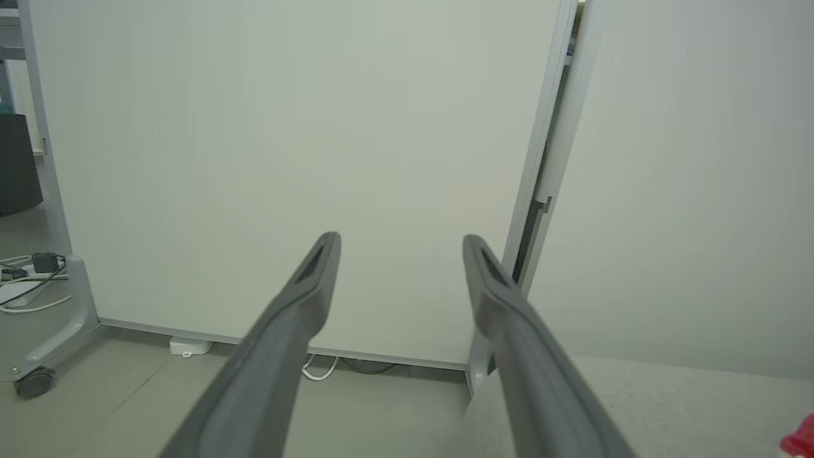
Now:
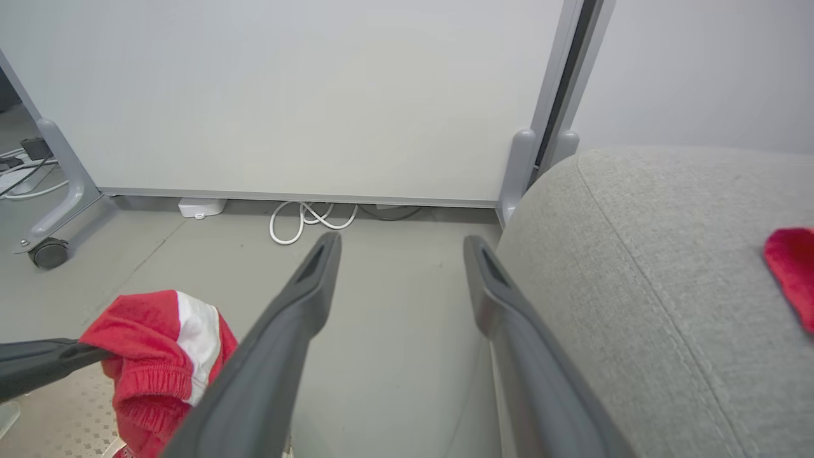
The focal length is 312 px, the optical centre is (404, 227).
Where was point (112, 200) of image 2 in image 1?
[106, 328]
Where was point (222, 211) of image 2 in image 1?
[209, 351]
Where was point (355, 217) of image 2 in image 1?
[334, 369]
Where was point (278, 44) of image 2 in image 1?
[294, 231]
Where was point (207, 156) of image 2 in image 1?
[211, 305]
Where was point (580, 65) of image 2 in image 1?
[527, 264]
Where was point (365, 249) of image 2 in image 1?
[341, 405]
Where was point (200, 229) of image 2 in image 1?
[184, 369]
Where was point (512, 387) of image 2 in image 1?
on the gripper
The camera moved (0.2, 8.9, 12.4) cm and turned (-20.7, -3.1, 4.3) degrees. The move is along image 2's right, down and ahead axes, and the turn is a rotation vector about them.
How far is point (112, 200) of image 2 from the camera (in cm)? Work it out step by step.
Same point in image 1: (106, 328)
Lens distortion: too large to triangulate
Depth by eye ≈ 78.5 cm
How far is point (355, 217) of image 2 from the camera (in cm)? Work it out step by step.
Same point in image 1: (334, 369)
Lens distortion: small
With the camera's turn undone = (334, 369) rotated by (20.7, 3.1, -4.3) degrees = (363, 251)
Parallax in y = 251 − 217 = 34 px
Pixels from centre = 251 − 227 = 24 px
Depth = (focal length × move down − pixels from centre × move ahead) ÷ parallax = (312 × 8.9 − 24 × 12.4) ÷ 34 = (2776.8 − 297.6) ÷ 34 = 2479.2 ÷ 34 = 72.9 cm
